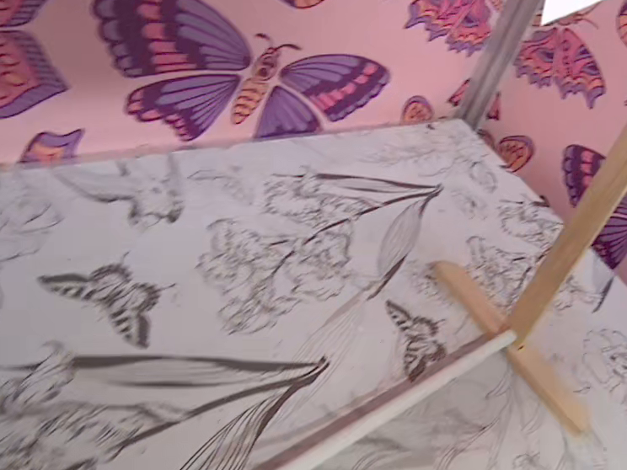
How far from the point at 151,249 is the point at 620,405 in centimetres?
48.4

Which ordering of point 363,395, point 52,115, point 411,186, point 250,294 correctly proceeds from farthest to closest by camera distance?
point 411,186
point 52,115
point 250,294
point 363,395

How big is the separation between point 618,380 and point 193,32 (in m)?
0.550

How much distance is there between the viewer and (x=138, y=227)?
55.1 cm

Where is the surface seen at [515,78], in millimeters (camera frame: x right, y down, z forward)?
(311, -225, 849)

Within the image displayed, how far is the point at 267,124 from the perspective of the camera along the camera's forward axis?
0.712 metres

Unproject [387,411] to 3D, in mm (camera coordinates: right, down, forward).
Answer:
(60, 134, 447)

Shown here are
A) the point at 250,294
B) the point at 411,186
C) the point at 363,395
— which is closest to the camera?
the point at 363,395

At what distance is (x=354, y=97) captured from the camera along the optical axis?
30.26 inches

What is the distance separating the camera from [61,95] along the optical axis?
0.566 m

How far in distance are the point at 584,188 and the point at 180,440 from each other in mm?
650

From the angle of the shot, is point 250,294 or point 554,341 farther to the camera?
point 554,341

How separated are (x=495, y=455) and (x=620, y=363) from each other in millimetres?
230

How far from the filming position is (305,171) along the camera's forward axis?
0.680 meters

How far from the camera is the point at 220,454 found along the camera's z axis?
1.371 feet

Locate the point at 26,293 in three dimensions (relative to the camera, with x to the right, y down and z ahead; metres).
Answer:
(-0.207, 0.044, 0.477)

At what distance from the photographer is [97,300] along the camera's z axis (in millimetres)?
487

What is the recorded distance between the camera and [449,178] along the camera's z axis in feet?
2.482

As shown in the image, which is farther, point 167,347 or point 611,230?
point 611,230

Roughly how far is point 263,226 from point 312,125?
210 millimetres

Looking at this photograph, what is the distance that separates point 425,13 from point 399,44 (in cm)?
4.8

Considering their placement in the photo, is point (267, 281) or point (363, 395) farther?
point (267, 281)

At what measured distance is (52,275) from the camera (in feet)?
1.620
